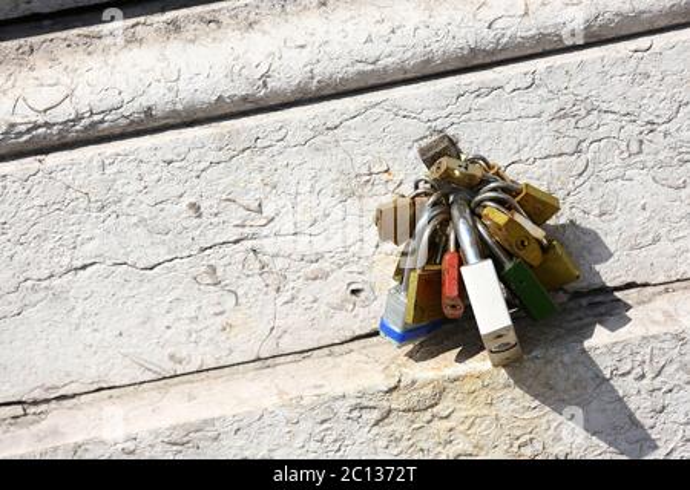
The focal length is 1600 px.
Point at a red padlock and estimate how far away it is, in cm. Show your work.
Pixel: (451, 280)
Endpoints: (451, 225), (453, 319)
Span in the image = √((453 - 451)² + (319 - 225)²) = 94 px
Actual span ≈ 4.8 cm
Distance from the camera = focal length · actual span / span in the image = 1600 · 4.8 / 94 = 81.7 cm
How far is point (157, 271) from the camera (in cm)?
89.2
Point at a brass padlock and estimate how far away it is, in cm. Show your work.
Pixel: (512, 235)
Endpoints: (483, 209), (540, 261)
Span in the image = √((540 - 483)² + (261 - 209)²) = 77 px
Actual span ≈ 4.0 cm
Distance from the camera = focal length · actual span / span in the image = 1600 · 4.0 / 77 = 83.1 cm
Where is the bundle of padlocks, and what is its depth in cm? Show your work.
Pixel: (471, 251)
Endpoints: (437, 138), (502, 362)
Span in the image = √((502 - 437)² + (362 - 138)²) = 233 px
Actual span ≈ 12.3 cm
Distance from the camera = focal length · actual span / span in the image = 1600 · 12.3 / 233 = 84.5 cm
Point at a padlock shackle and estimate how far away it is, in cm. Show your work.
Pixel: (419, 235)
Endpoints: (402, 288), (437, 193)
Span in the image = √((437 - 402)² + (288 - 193)²) = 101 px
Actual span ≈ 5.4 cm
Distance from the camera = focal length · actual span / span in the image = 1600 · 5.4 / 101 = 85.5 cm
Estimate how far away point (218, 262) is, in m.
0.894
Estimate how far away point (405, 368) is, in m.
0.864
